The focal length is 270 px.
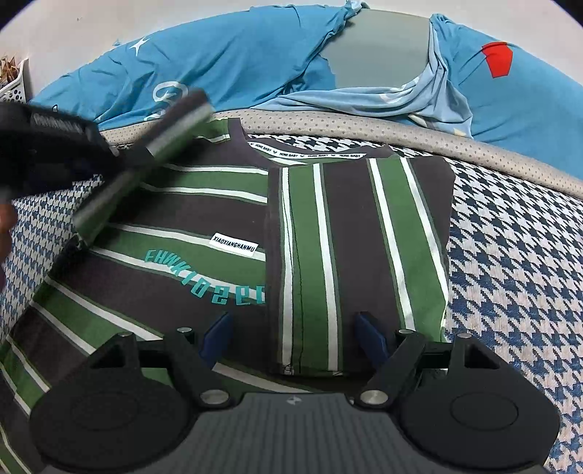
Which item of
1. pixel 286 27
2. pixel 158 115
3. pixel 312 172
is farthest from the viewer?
pixel 158 115

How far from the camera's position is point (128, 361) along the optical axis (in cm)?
6.7

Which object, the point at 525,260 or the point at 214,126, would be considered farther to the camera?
the point at 214,126

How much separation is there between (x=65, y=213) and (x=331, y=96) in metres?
0.38

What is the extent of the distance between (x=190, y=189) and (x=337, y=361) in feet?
0.66

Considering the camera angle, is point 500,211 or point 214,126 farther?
point 214,126

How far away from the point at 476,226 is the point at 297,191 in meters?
0.16

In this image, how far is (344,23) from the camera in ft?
0.77

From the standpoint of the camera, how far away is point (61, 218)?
26.5 centimetres

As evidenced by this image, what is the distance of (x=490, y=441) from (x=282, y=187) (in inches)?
8.62

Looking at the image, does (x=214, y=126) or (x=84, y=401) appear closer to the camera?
(x=84, y=401)

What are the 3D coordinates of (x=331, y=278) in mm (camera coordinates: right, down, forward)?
(25, 16, 177)

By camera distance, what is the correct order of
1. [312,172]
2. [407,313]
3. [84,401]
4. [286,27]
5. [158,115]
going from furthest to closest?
[158,115], [286,27], [312,172], [407,313], [84,401]

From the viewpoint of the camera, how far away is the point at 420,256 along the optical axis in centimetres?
16.8

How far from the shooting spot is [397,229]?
186 mm

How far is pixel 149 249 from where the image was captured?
207 mm

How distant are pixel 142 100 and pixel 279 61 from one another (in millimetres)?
249

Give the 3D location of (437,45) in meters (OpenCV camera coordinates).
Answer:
(0.173, -0.250, 0.219)

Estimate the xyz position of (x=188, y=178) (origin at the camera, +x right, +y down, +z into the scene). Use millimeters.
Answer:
(-105, -76, 253)

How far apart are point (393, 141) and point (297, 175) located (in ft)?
0.45

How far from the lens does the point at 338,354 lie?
14.6 centimetres

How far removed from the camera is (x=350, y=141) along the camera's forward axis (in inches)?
11.45

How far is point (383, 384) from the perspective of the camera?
0.06 meters
